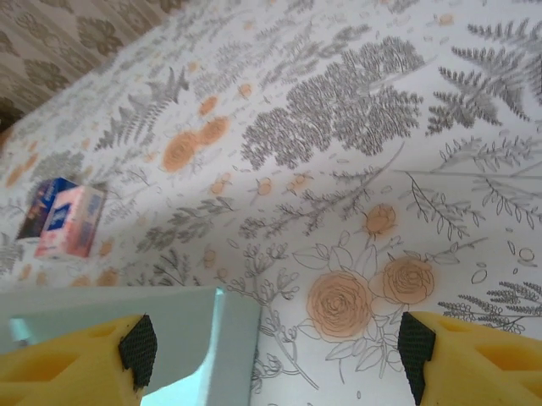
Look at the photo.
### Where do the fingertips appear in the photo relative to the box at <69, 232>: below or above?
below

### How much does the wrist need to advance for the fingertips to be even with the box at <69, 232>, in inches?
8.2

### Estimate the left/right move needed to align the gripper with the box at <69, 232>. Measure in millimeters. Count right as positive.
-198

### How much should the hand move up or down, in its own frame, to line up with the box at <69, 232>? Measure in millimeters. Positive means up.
-89

